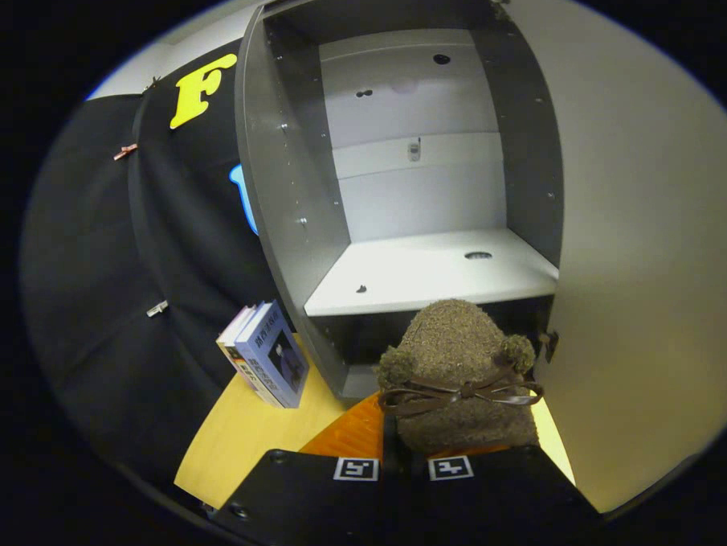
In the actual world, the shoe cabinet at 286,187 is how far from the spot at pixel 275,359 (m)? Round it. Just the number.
0.31
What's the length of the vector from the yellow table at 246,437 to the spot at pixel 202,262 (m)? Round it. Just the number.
0.50
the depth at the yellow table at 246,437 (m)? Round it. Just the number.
0.40
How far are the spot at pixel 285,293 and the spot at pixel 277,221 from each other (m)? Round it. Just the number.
0.09
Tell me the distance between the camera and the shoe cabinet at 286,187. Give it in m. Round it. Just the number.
0.31
